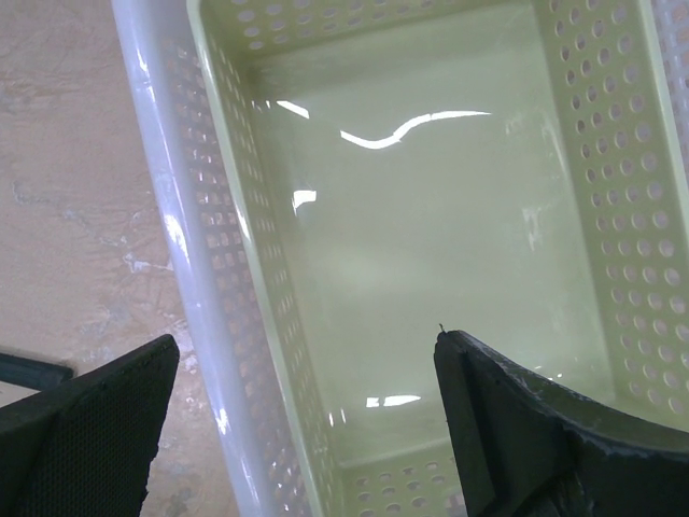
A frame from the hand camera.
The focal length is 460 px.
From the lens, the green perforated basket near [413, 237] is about 306 mm away.
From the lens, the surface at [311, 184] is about 303 mm away.
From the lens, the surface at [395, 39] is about 301 mm away.
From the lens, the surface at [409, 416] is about 311 mm away.
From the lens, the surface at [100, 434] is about 92 mm away.
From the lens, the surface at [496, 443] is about 101 mm away.
